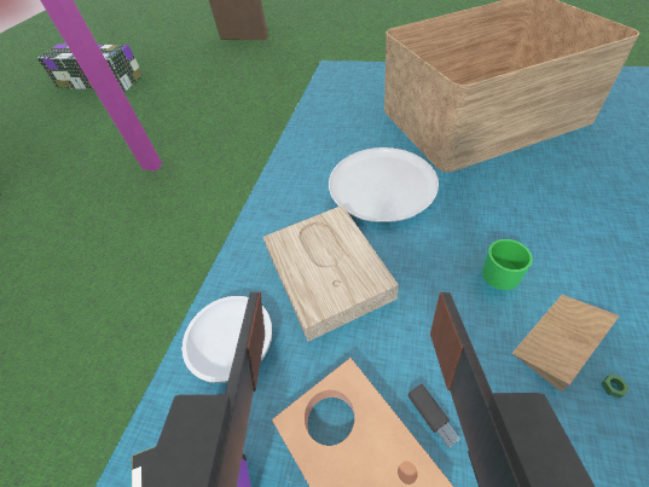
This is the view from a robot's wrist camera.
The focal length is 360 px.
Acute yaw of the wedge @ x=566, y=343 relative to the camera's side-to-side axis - 40°
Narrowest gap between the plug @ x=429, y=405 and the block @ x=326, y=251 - 0.090 metres
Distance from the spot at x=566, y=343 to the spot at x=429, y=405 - 0.147 metres
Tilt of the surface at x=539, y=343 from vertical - 68°
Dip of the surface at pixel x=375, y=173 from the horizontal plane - 0°
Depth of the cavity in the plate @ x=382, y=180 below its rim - 0.009 metres
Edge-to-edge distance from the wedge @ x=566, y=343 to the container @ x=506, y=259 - 0.037 metres
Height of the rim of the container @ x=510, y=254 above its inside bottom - 0.034 metres
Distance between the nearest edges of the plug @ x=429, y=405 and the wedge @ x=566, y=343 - 0.094 metres
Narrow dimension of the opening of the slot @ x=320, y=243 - 0.040 metres
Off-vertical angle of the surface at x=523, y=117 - 0°
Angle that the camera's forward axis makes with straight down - 39°
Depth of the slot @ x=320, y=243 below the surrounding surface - 0.006 metres
